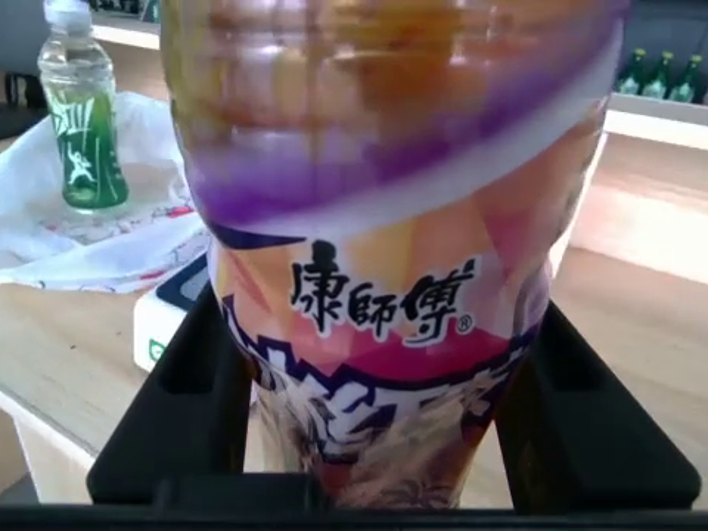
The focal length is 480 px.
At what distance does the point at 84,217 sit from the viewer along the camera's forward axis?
1.719 ft

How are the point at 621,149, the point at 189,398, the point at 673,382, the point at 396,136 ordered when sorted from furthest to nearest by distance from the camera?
1. the point at 621,149
2. the point at 673,382
3. the point at 189,398
4. the point at 396,136

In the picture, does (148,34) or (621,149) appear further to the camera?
(148,34)

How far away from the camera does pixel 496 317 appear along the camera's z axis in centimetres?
7.2

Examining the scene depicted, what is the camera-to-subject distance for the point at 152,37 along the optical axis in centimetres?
63.8

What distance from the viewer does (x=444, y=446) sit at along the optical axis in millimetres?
88

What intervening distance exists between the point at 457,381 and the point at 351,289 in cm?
2.5

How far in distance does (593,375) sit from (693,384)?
38.9 cm

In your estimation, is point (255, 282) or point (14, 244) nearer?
point (255, 282)

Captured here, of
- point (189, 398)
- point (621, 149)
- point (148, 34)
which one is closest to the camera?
point (189, 398)

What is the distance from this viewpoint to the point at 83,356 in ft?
1.132

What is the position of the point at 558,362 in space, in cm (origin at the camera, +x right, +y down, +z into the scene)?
(3.7, 1.7, 9.0)

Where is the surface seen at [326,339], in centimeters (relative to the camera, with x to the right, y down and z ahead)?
(-0.4, 1.1, 7.0)

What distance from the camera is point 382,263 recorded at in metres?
0.063

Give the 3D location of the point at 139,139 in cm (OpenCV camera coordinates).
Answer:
(-26.7, -15.8, 58.8)

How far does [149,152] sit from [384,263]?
613mm

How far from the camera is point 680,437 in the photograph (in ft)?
1.123

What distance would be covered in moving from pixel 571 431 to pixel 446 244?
0.120 feet

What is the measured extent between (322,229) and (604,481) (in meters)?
0.051

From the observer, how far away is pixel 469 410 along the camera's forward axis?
0.084 m

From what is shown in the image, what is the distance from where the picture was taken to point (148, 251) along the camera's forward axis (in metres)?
0.426

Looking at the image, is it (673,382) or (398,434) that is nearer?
(398,434)
